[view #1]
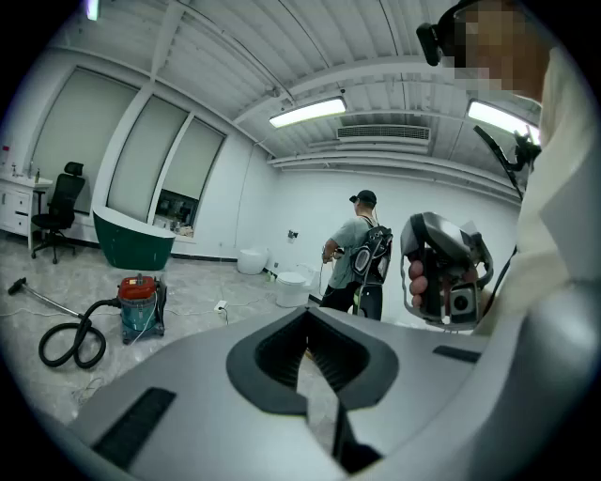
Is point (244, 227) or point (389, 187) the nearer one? point (389, 187)
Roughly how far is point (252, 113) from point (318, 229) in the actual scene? 2.30 meters
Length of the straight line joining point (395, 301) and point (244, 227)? 3.22 meters
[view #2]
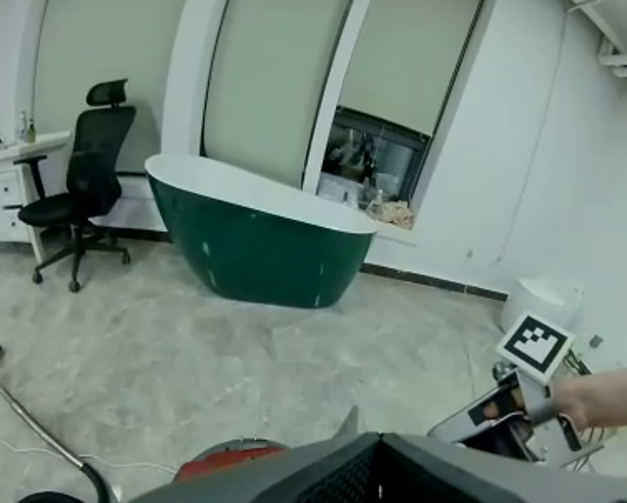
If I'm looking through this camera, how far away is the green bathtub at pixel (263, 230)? 1.17 meters
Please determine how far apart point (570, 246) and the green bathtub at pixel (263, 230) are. 2.47 meters
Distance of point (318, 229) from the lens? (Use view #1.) 2.59 meters
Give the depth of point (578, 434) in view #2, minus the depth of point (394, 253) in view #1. -1.75 meters
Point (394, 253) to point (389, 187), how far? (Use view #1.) 1.07 meters
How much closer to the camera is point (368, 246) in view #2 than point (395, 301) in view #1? 0.38 meters
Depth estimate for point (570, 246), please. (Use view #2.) 1.56 meters
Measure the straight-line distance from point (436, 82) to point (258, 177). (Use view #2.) 1.40 meters
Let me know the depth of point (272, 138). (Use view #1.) 2.61 meters
